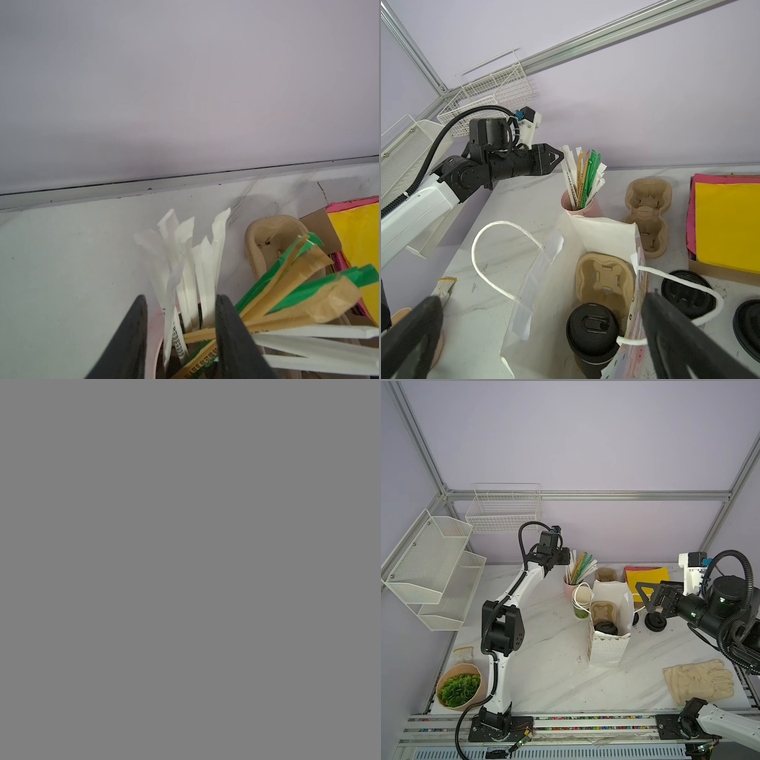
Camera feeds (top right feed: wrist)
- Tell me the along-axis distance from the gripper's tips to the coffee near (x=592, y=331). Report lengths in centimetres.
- Estimated 13.8 centimetres.
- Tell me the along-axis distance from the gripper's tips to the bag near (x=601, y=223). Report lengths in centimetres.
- Estimated 19.9 centimetres.
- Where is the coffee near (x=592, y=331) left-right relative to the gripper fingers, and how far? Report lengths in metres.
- Close to 0.086 metres right.
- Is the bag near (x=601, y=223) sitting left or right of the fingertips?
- Right for the bag near (x=601, y=223).
